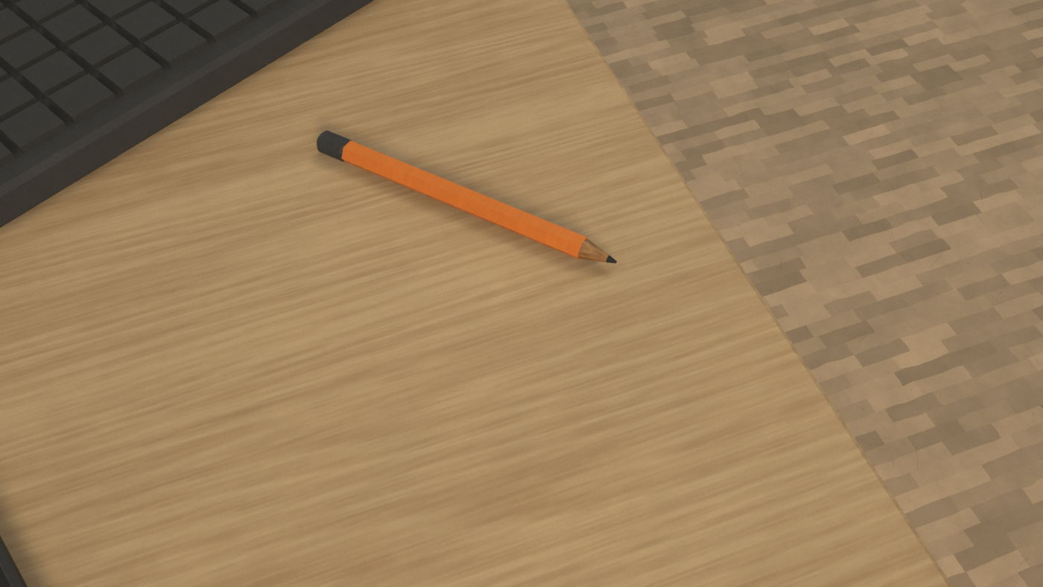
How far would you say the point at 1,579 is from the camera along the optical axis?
0.778ft

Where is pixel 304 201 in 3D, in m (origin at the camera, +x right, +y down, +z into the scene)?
(-0.071, -0.030, 0.323)

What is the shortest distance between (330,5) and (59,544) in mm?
215

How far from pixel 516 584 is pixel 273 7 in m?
0.23

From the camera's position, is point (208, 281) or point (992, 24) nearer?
point (208, 281)

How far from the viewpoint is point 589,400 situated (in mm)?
272

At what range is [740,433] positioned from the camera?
264 mm

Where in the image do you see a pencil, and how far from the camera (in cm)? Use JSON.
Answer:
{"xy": [461, 198], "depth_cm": 31.2}

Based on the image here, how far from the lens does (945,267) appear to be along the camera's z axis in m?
1.06

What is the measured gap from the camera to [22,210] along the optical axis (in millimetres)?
321

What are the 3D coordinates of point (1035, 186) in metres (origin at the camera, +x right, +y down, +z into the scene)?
(0.590, -0.123, 1.133)

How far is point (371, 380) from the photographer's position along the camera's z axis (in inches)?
10.98

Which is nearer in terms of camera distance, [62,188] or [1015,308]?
[62,188]

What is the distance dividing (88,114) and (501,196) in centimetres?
14.2

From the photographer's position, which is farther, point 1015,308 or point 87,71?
point 1015,308

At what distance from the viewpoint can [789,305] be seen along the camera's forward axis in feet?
3.41

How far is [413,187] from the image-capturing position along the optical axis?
31.9cm

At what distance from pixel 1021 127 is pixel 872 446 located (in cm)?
50.9
